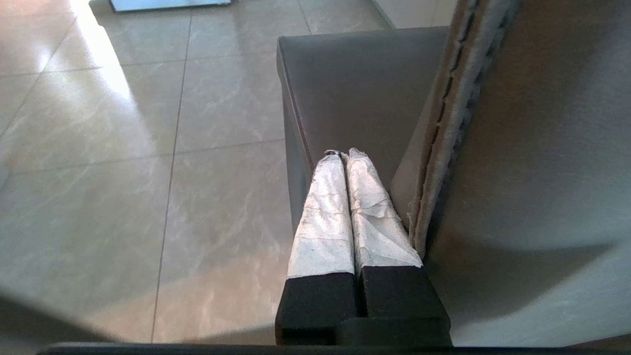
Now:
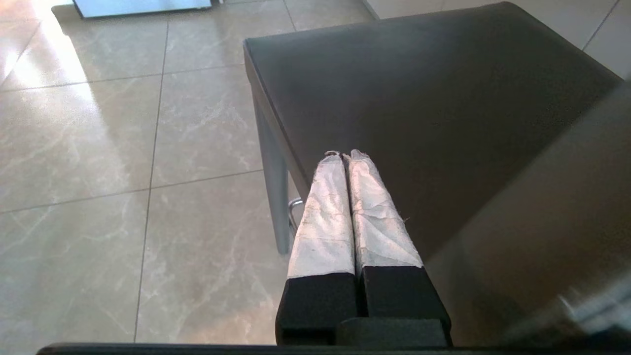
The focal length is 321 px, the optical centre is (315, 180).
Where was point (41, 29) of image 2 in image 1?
[78, 21]
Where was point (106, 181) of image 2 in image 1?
[135, 147]
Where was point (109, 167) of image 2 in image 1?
[138, 136]
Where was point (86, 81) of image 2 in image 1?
[118, 64]
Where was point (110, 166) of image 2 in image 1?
[139, 135]
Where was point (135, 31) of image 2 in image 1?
[161, 23]
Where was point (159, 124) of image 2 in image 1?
[182, 101]
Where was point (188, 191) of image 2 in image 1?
[207, 156]
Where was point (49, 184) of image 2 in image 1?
[86, 148]
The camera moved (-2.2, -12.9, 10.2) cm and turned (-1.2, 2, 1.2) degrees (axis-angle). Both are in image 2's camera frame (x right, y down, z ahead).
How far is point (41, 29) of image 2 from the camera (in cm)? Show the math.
Same point in image 1: (78, 21)
Lens distortion: small
Corrected for the turn = (78, 21) rotated by (1.2, -2, -1.2) degrees = (54, 13)
Shift in y = 13 - 29 = -16 px
Pixels from centre = 13 - 180 = -167 px
Depth = (focal length * move down - pixels from centre * move ahead) / shift = (321 * (-12.9) - (-167) * 10.2) / (-16) = (-4140.9 - (-1703.4)) / (-16) = -2437.5 / (-16) = 152.3 cm
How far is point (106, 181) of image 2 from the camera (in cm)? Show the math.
Same point in image 1: (135, 147)
Lens distortion: small
Corrected for the turn = (135, 147) rotated by (1.2, -2, -1.2) degrees = (119, 143)
Shift in y = 143 - 181 = -38 px
Pixels from centre = 143 - 180 = -37 px
Depth = (focal length * move down - pixels from centre * move ahead) / shift = (321 * (-12.9) - (-37) * 10.2) / (-38) = (-4140.9 - (-377.4)) / (-38) = -3763.5 / (-38) = 99.0 cm
